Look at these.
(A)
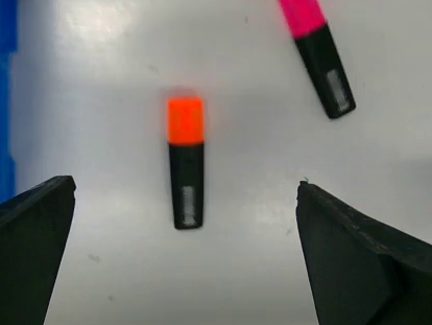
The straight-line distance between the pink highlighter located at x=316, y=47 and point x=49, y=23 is nineteen centimetres.
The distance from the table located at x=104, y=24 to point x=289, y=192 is twenty centimetres.
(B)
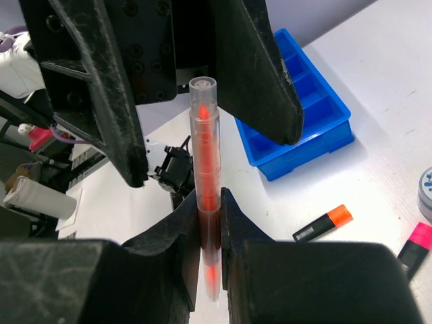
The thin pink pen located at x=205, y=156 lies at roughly nine centimetres from the camera.
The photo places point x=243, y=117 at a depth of eleven centimetres.
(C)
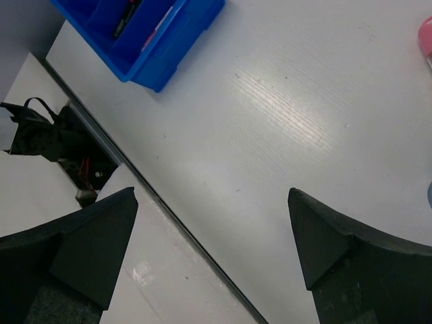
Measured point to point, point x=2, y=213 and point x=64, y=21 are forty-nine centimetres apart.
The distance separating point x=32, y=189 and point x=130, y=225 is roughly sixty-two centimetres.
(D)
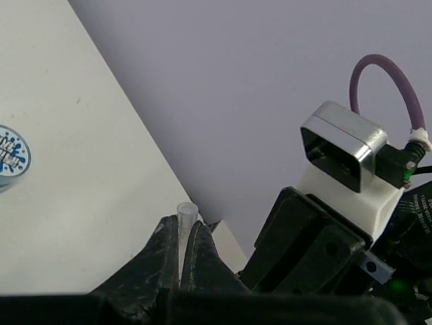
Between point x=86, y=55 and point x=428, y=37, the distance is fifty-five centimetres.
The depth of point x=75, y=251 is fifty-two centimetres.
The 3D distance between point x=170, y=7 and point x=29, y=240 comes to forty-six centimetres.
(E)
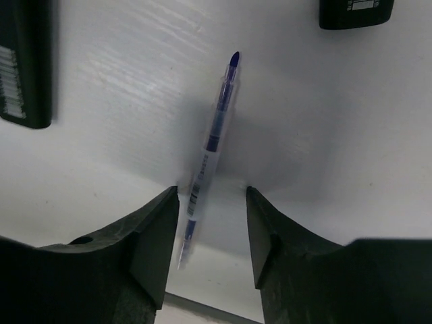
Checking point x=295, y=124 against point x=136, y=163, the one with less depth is point x=295, y=124.
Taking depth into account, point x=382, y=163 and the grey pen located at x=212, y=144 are nine centimetres apart.
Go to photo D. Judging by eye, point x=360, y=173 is twenty-two centimetres from the camera.
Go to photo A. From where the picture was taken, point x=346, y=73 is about thirty-three centimetres away.
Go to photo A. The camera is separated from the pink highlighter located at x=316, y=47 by thirty centimetres.
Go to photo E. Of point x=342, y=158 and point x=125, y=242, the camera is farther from point x=342, y=158.
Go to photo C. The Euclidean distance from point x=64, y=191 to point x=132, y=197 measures fifty-two centimetres.
